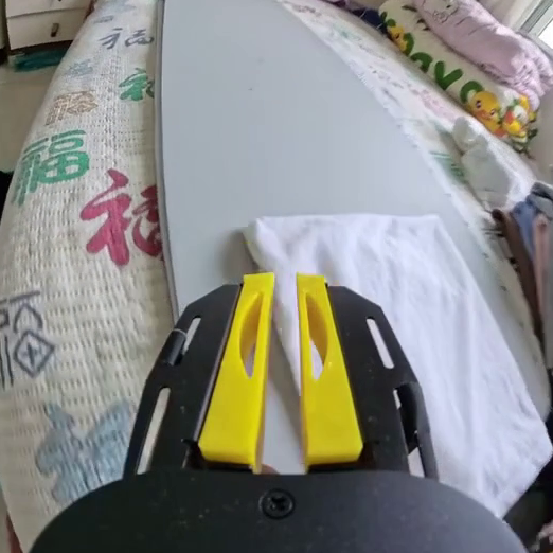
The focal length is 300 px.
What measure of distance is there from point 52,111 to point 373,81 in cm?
71.6

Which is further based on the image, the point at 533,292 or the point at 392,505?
the point at 533,292

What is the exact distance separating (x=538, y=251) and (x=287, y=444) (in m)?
0.551

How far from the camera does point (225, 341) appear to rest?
0.090m

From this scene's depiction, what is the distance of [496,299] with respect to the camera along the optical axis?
0.367m

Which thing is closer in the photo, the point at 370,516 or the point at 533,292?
the point at 370,516

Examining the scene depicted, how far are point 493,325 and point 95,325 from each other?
1.412ft

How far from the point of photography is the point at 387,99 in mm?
601

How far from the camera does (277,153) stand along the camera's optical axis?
0.325m

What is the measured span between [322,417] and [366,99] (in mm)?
629

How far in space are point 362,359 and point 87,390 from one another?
17.9 centimetres

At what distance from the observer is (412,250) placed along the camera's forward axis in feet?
1.067

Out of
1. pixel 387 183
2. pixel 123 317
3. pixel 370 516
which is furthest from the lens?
pixel 387 183

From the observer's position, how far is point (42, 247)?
20.0 cm

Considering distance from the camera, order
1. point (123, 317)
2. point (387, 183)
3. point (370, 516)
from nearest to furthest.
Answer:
point (370, 516) < point (123, 317) < point (387, 183)

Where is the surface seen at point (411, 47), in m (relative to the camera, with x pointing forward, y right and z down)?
(1.077, 0.642, -1.097)

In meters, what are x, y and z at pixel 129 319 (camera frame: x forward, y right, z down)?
(0.196, -0.104, 0.031)

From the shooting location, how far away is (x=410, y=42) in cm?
107.8

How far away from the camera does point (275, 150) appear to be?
1.071ft

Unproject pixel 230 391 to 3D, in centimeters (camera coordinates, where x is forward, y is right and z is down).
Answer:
(7.5, -1.2, 3.0)

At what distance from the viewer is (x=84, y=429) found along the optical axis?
15.2 cm

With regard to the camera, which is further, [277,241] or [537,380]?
[537,380]

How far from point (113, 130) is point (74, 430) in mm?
306
